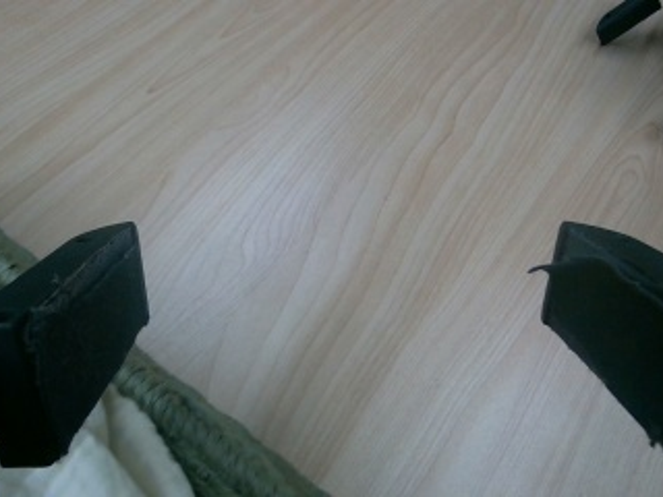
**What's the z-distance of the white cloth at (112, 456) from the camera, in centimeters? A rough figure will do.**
18 cm

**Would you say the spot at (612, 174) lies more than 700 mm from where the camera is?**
nope

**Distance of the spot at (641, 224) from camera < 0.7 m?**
yep

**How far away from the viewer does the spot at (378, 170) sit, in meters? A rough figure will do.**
0.29 m

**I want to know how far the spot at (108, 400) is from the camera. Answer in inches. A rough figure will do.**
8 in

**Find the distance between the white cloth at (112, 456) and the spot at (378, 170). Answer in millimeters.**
213 mm

